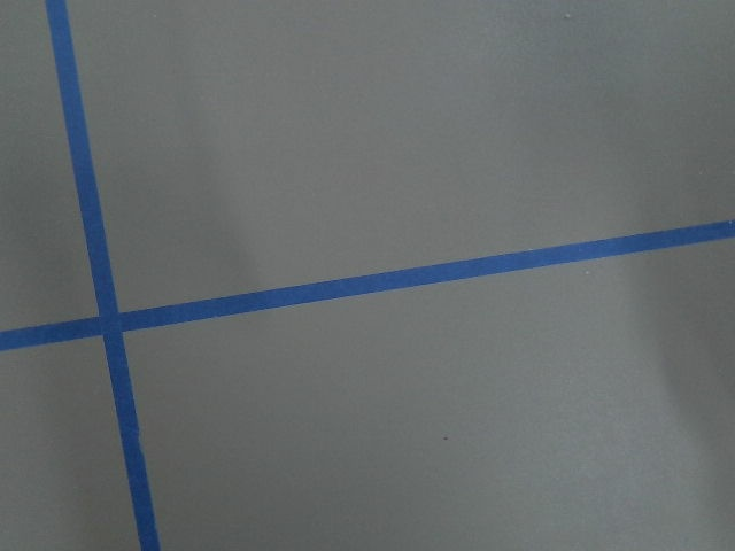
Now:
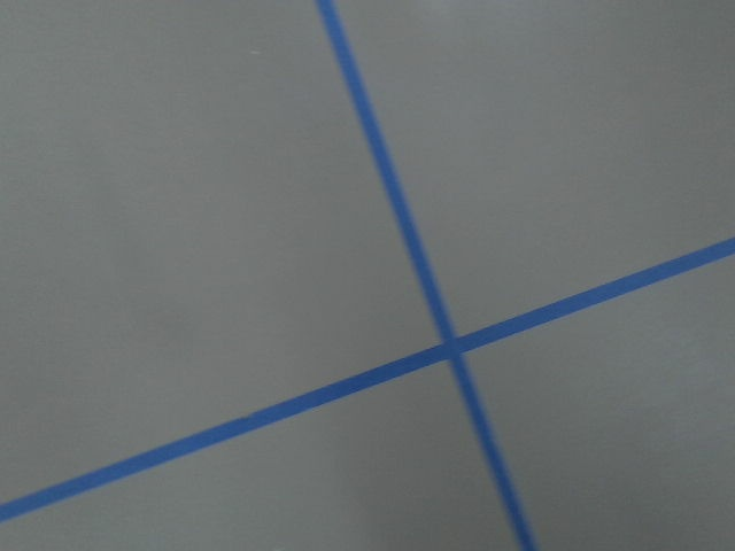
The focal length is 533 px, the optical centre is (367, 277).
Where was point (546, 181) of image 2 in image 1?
[266, 151]
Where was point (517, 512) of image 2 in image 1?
[161, 526]
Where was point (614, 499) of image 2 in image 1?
[280, 532]
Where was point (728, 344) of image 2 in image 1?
[447, 380]
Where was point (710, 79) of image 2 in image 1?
[485, 72]
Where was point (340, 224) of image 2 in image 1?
[5, 152]
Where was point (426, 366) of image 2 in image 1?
[81, 339]
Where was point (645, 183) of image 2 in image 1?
[385, 176]
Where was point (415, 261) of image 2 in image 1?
[89, 213]
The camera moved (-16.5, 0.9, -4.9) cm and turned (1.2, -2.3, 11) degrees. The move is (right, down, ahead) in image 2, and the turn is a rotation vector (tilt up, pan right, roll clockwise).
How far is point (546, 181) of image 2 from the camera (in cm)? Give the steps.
Match in image 1: (266, 151)
Lens distortion: small
Corrected for the turn = (266, 151) rotated by (-1.2, 2.3, -11) degrees = (267, 183)
Shift in x = 267 − 546 = -279 px
Pixels from centre = 267 − 367 = -100 px
Depth = (focal length × move right − pixels from centre × move ahead) ÷ shift = (533 × (-16.5) − (-100) × (-4.9)) ÷ (-279) = (-8794.5 − 490) ÷ (-279) = -9284.5 ÷ (-279) = 33.3 cm
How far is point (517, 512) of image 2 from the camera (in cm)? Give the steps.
Match in image 1: (161, 526)
Lens distortion: small
Corrected for the turn = (161, 526) rotated by (-1.2, 2.3, -11) degrees = (235, 569)
Shift in x = 235 − 517 = -282 px
Pixels from centre = 235 − 367 = -132 px
Depth = (focal length × move right − pixels from centre × move ahead) ÷ shift = (533 × (-16.5) − (-132) × (-4.9)) ÷ (-282) = (-8794.5 − 646.8) ÷ (-282) = -9441.3 ÷ (-282) = 33.5 cm
